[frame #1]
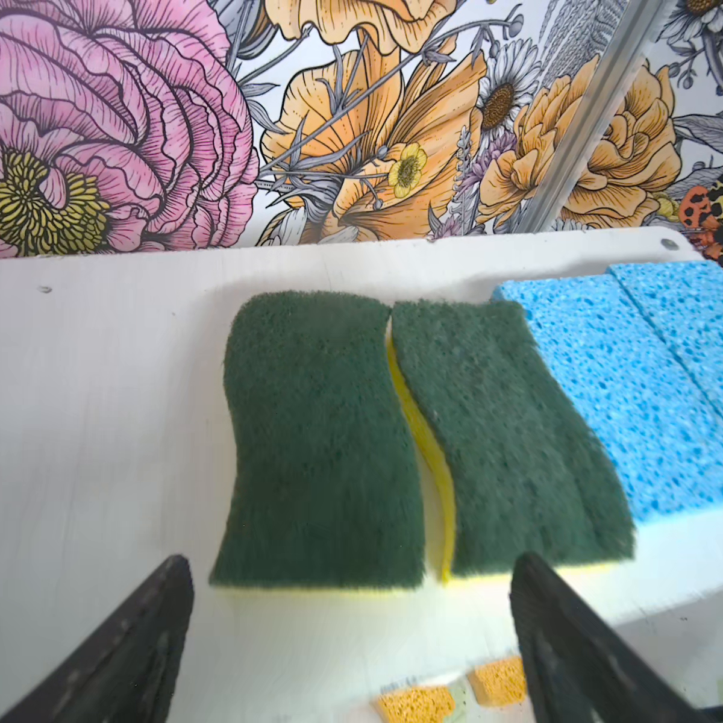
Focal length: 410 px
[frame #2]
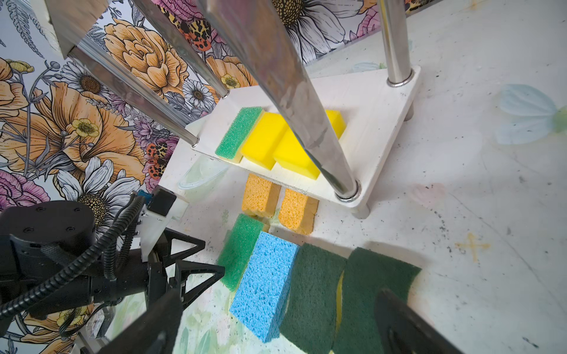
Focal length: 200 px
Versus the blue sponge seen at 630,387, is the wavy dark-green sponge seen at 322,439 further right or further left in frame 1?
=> left
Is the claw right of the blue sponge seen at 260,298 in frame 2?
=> yes
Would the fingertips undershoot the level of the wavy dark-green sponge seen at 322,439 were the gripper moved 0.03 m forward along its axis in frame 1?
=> yes
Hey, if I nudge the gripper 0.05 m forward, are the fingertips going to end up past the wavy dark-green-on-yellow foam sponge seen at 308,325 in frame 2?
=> no
